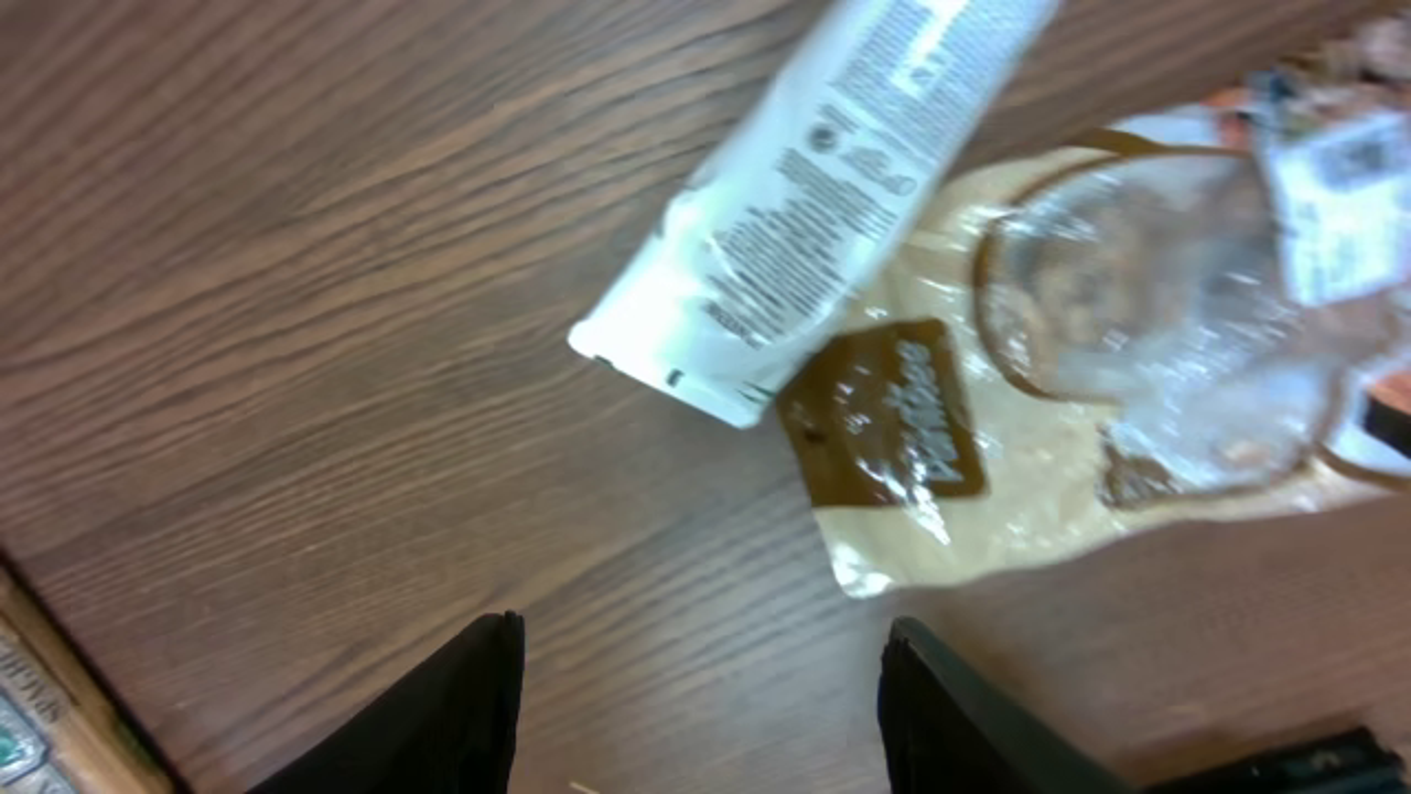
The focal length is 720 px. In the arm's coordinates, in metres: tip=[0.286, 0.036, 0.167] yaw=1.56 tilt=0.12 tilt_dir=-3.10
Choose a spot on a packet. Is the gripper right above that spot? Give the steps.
Packet: at (1114, 365)
Spot straight below the gripper: (704, 356)
Error right in the picture: about 0.134 m
Error up in the picture: about 0.000 m
Picture right, in the arm's axes = (cos(yaw), sin(yaw)) = (cos(1.56), sin(1.56)) = (0.011, 1.000)
Picture up, in the arm's axes = (-sin(yaw), cos(yaw)) = (-1.000, 0.011)
Move = error right * picture right + error up * picture up = 0.134 * (0.011, 1.000) + 0.000 * (-1.000, 0.011) = (0.001, 0.134) m
Goal = tip + move = (0.286, 0.036) + (0.001, 0.134) = (0.287, 0.170) m
Length of the move = sqrt(0.001^2 + 0.134^2) = 0.134 m
Lined up (within 0.02 m)? 0.134 >= 0.02, so no
